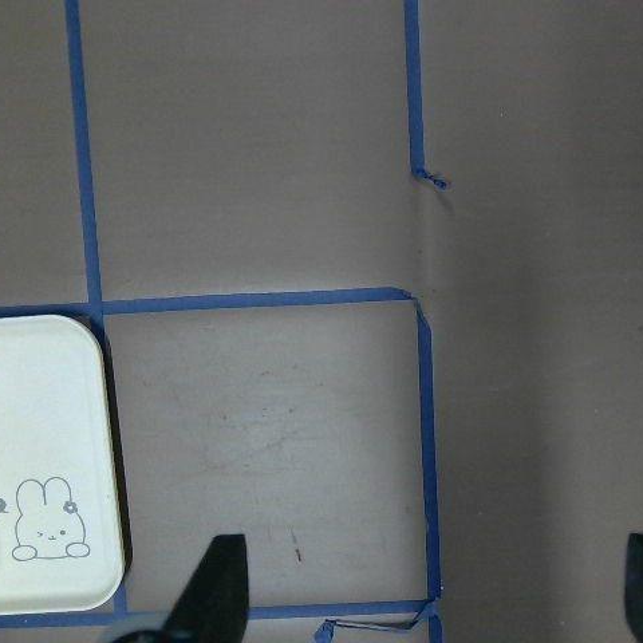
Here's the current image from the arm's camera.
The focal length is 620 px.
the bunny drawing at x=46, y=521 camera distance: 46.7 cm
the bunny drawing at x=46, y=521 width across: 4.8 cm
